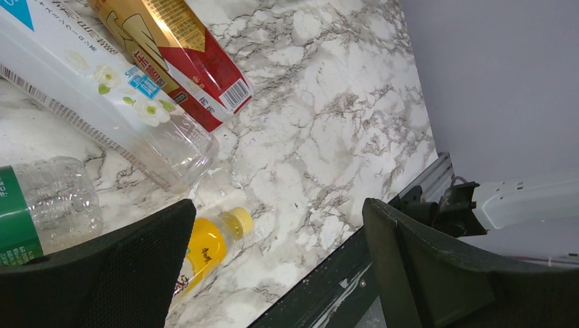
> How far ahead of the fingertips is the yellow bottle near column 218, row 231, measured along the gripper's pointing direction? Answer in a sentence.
The yellow bottle near column 218, row 231 is 1.8 inches ahead.
